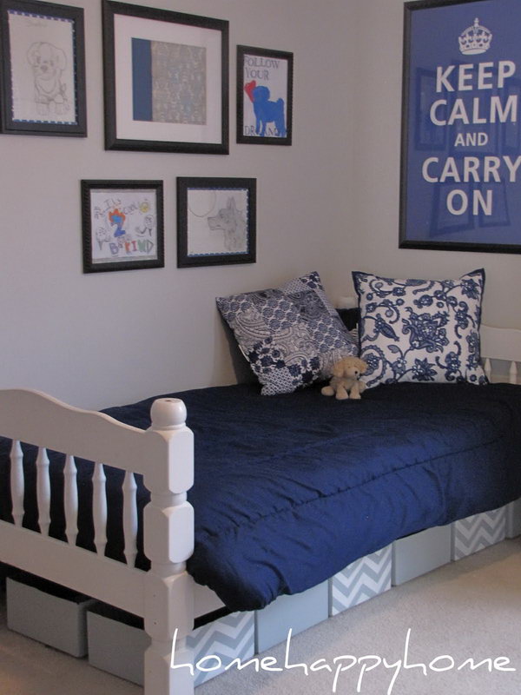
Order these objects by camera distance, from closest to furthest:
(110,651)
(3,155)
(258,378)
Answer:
(110,651)
(3,155)
(258,378)

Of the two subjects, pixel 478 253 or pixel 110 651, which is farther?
pixel 478 253

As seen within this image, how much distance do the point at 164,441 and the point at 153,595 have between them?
37 cm

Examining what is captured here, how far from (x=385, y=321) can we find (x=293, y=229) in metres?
0.60

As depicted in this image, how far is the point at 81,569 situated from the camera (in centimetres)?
245

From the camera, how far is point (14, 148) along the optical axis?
2.96 meters

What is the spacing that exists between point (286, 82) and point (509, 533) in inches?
73.4

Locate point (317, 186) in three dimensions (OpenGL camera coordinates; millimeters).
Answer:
(230, 653, -4020)

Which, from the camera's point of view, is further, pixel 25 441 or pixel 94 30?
pixel 94 30

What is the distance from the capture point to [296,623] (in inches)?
106

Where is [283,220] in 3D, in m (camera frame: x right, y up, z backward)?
(0.09, 0.50, -3.90)

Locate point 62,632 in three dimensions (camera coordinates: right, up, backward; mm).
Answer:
(-519, -744, -2596)

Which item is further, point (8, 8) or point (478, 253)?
point (478, 253)

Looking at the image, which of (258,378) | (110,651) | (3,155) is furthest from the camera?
(258,378)

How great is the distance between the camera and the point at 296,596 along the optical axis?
8.79 ft

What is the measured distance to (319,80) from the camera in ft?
13.0

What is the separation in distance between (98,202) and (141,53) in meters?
0.52

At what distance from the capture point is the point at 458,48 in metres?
3.76

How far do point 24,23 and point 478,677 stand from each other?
2.22m

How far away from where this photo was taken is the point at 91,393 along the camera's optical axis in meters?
3.28

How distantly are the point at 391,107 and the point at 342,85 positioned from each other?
0.74 ft

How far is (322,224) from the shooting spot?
407 cm

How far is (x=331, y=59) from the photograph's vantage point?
13.1 feet
